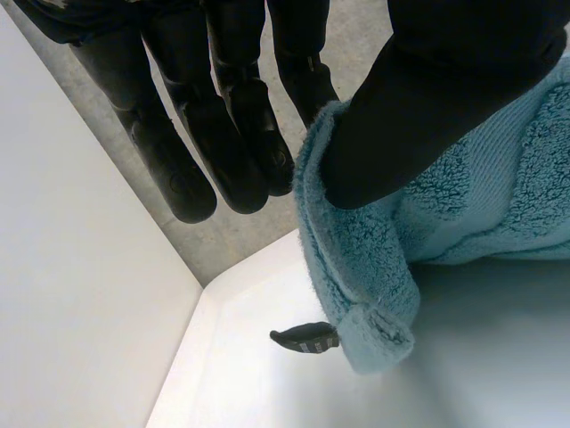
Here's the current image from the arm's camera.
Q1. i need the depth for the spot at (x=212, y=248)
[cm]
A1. 67.5 centimetres, roughly.

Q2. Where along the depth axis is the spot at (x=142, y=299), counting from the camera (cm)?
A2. Looks like 47.8 centimetres.

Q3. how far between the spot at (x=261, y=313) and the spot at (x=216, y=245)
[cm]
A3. Somewhere around 26.1 centimetres.

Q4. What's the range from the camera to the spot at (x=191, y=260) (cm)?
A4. It's about 67.6 centimetres away.

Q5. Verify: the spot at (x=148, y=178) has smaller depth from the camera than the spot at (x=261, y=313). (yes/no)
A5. No.

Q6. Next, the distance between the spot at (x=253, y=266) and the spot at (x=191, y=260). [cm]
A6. Around 13.9 centimetres.

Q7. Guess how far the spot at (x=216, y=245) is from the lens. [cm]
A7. About 67.4 centimetres.

